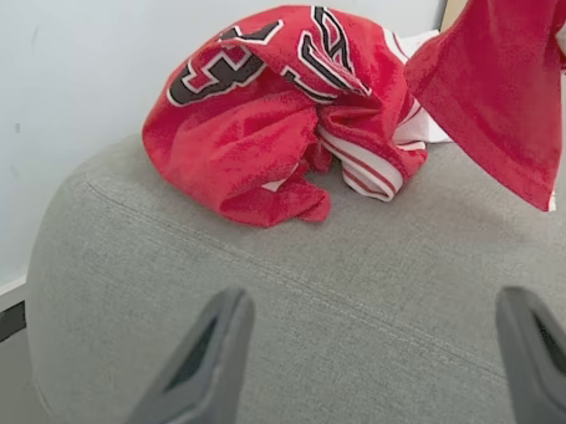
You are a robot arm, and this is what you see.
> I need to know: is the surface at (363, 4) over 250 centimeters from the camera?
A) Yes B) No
B
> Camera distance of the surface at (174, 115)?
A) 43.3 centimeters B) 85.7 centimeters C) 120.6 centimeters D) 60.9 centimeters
A
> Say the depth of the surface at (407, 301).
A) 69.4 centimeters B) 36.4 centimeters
B
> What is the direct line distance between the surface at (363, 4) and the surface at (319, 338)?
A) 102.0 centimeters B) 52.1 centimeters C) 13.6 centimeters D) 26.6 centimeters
A
